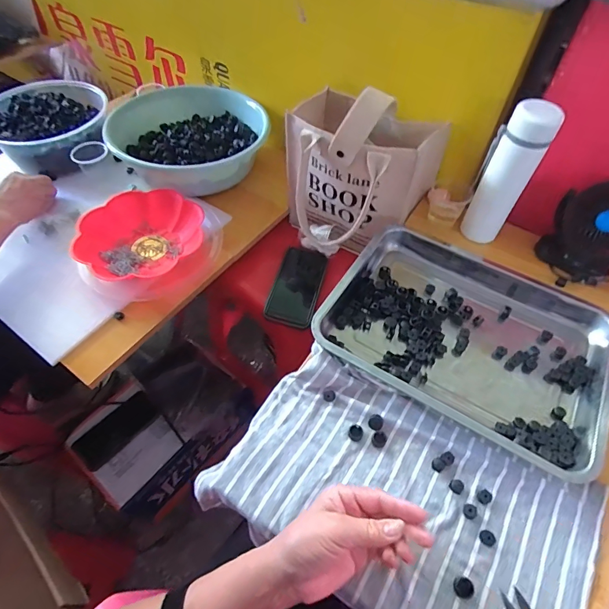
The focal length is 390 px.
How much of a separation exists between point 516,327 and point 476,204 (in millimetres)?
201

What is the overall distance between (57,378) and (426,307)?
834 millimetres

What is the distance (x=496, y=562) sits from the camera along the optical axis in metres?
0.38

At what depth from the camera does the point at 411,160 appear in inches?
21.82

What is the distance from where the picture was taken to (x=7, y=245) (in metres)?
0.62

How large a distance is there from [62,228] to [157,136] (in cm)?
25.1

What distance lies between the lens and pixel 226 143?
743 millimetres

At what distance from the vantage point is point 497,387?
487mm

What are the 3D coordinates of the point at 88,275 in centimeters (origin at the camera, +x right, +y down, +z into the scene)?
(-33.3, -4.4, 60.1)

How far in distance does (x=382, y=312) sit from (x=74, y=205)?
0.60m

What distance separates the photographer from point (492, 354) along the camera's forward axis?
1.714 feet

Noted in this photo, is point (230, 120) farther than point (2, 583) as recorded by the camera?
Yes

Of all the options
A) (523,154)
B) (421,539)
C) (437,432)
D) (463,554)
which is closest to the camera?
(421,539)

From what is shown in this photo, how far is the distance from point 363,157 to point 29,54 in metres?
1.04

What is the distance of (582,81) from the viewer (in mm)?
517

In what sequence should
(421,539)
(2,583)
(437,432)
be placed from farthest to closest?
(2,583) → (437,432) → (421,539)

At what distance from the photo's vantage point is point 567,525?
399mm

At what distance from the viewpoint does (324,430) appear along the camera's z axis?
17.89 inches

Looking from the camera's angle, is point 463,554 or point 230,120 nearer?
point 463,554

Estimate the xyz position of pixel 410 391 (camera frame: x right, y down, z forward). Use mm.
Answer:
(129, 105, 474)

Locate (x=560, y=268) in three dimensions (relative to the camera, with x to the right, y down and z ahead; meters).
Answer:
(0.397, -0.056, 0.603)

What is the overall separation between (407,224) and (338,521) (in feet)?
1.62

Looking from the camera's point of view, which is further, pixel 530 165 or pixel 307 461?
pixel 530 165
